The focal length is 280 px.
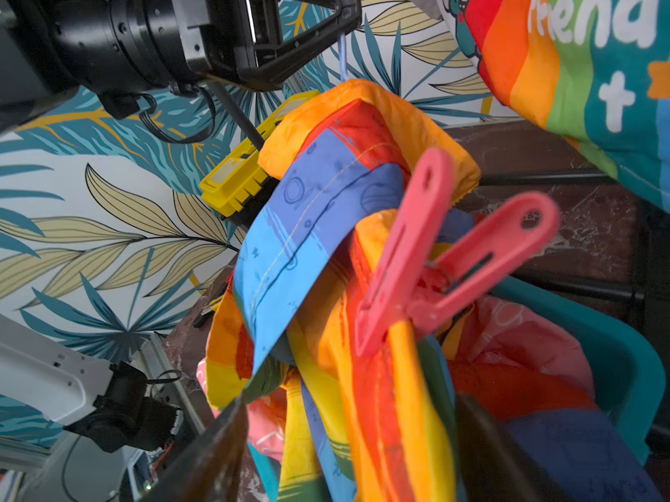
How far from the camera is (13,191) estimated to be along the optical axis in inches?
21.93

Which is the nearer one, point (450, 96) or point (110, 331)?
point (450, 96)

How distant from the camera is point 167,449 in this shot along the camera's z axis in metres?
0.47

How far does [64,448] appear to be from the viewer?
635 millimetres

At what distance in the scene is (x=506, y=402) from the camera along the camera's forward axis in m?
0.18

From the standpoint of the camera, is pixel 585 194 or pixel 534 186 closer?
pixel 585 194

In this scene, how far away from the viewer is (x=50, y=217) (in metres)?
0.59

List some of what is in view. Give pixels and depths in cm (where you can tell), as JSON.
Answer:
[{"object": "basket", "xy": [628, 349], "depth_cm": 17.8}, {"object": "pink clothespin", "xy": [404, 252]}, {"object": "rainbow-striped jacket", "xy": [303, 226], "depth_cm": 14.4}]

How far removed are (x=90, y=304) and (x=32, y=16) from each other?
64.1 cm

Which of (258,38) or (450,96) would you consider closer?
(258,38)

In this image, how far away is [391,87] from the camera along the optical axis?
0.69 metres

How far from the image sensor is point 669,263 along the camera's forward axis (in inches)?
9.56

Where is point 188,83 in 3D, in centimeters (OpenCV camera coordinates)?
(-10.7, -11.5, 21.5)

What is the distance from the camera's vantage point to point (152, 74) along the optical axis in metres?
0.21

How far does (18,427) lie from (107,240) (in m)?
0.39

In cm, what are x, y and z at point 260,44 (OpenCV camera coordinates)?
(-4.7, -12.4, 18.5)

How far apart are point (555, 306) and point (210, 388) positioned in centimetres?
27.4

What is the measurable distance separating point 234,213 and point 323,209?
511 millimetres
